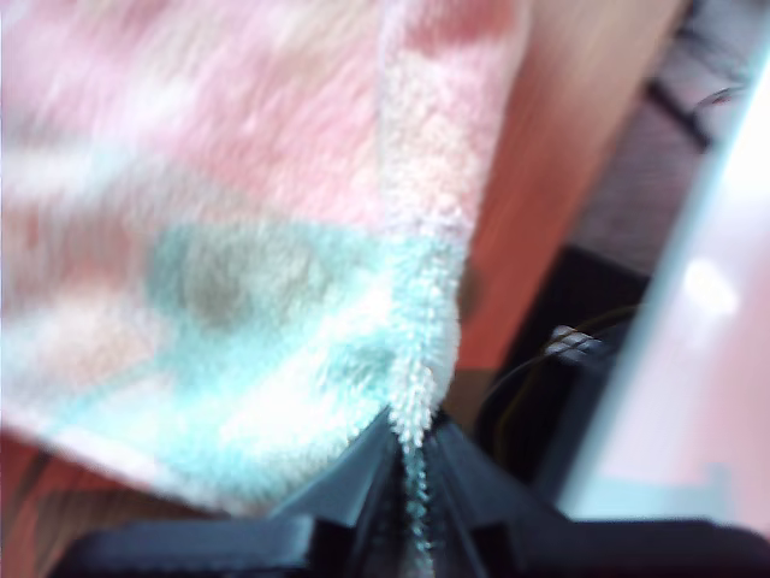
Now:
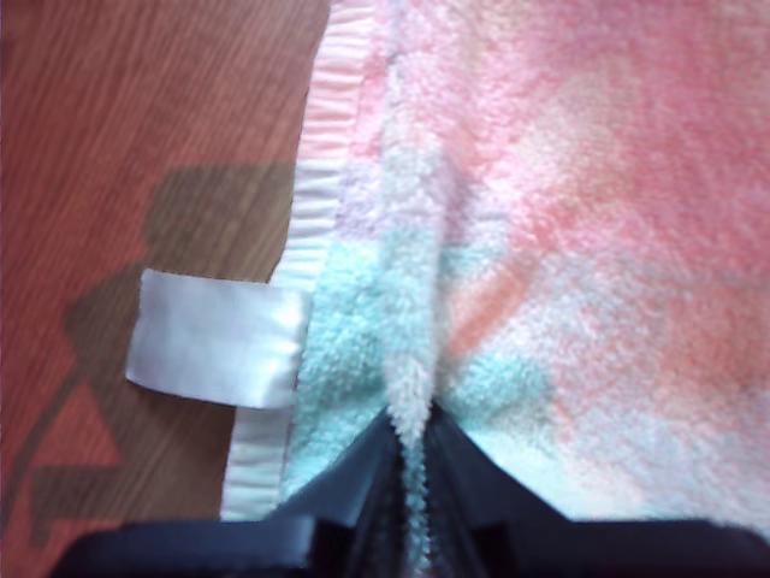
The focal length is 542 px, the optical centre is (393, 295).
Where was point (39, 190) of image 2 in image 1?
out of view
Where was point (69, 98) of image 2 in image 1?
out of view
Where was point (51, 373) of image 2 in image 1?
out of view
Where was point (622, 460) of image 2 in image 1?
[205, 371]
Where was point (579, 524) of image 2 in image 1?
on the gripper
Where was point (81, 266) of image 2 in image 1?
out of view
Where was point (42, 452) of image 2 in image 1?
out of view
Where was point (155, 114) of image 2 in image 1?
out of view
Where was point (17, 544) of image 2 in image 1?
out of view
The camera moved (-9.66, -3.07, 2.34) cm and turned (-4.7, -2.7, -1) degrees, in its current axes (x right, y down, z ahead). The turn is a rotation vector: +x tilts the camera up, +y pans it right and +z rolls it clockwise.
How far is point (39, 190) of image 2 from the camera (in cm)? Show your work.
Same point in image 1: out of view, so can't triangulate
Estimated depth: about 14.9 cm
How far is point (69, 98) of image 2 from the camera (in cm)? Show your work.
Same point in image 1: out of view, so can't triangulate
Estimated depth: about 15.2 cm
